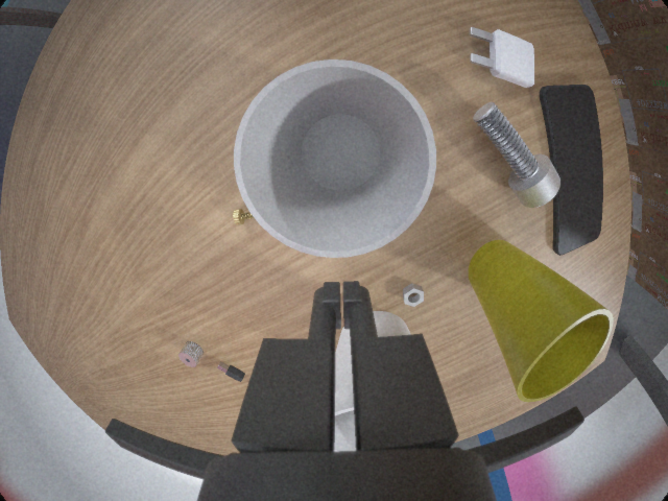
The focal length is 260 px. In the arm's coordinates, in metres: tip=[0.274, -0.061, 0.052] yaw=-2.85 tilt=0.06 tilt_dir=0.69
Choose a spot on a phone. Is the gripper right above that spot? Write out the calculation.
Phone: at (574, 164)
Going straight down, the gripper lands at: (346, 228)
Offset right in the image ≈ 0.195 m
Offset up in the image ≈ 0.063 m
Image right, in the arm's axes = (cos(yaw), sin(yaw)) = (cos(-2.85), sin(-2.85)) = (-0.958, -0.287)
Image up, in the arm's axes = (-sin(yaw), cos(yaw)) = (0.287, -0.958)
Move = offset right × image right + offset up × image up = 0.195 × (-0.958, -0.287) + 0.063 × (0.287, -0.958) = (-0.169, -0.116) m
Target = tip + move = (0.274, -0.061) + (-0.169, -0.116) = (0.105, -0.177) m
Distance to move = √((-0.169)² + (-0.116)²) = 0.205 m
Lined up (within 0.02 m)? 0.205 ≥ 0.02, so no
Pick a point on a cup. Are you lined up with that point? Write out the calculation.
Cup: at (335, 158)
Going straight down, the gripper lands at: (346, 228)
Offset right in the image ≈ -0.006 m
Offset up in the image ≈ 0.052 m
Image right, in the arm's axes = (cos(yaw), sin(yaw)) = (cos(-2.85), sin(-2.85)) = (-0.958, -0.287)
Image up, in the arm's axes = (-sin(yaw), cos(yaw)) = (0.287, -0.958)
Move = offset right × image right + offset up × image up = -0.006 × (-0.958, -0.287) + 0.052 × (0.287, -0.958) = (0.021, -0.048) m
Target = tip + move = (0.274, -0.061) + (0.021, -0.048) = (0.295, -0.109) m
Distance to move = √(0.021² + (-0.048)²) = 0.052 m
Lined up (within 0.02 m)? 0.052 ≥ 0.02, so no
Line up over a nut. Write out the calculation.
Nut: at (413, 299)
Going straight down, the gripper lands at: (346, 228)
Offset right in the image ≈ 0.055 m
Offset up in the image ≈ -0.061 m
Image right, in the arm's axes = (cos(yaw), sin(yaw)) = (cos(-2.85), sin(-2.85)) = (-0.958, -0.287)
Image up, in the arm's axes = (-sin(yaw), cos(yaw)) = (0.287, -0.958)
Move = offset right × image right + offset up × image up = 0.055 × (-0.958, -0.287) + (-0.061) × (0.287, -0.958) = (-0.070, 0.043) m
Target = tip + move = (0.274, -0.061) + (-0.070, 0.043) = (0.204, -0.018) m
Distance to move = √((-0.070)² + 0.043²) = 0.082 m
Lined up before moving (within 0.02 m)? 0.082 ≥ 0.02, so no
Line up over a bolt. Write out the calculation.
Bolt: at (241, 216)
Going straight down, the gripper lands at: (346, 228)
Offset right in the image ≈ -0.077 m
Offset up in the image ≈ 0.015 m
Image right, in the arm's axes = (cos(yaw), sin(yaw)) = (cos(-2.85), sin(-2.85)) = (-0.958, -0.287)
Image up, in the arm's axes = (-sin(yaw), cos(yaw)) = (0.287, -0.958)
Move = offset right × image right + offset up × image up = -0.077 × (-0.958, -0.287) + 0.015 × (0.287, -0.958) = (0.078, 0.008) m
Target = tip + move = (0.274, -0.061) + (0.078, 0.008) = (0.352, -0.053) m
Distance to move = √(0.078² + 0.008²) = 0.078 m
Lined up before moving (within 0.02 m)? 0.078 ≥ 0.02, so no
